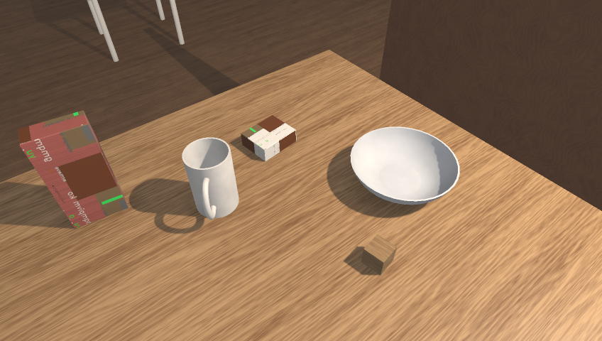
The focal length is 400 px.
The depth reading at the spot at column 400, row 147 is 76.9 centimeters.
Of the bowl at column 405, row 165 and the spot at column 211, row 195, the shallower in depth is the spot at column 211, row 195.
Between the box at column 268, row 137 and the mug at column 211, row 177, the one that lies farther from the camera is the box.
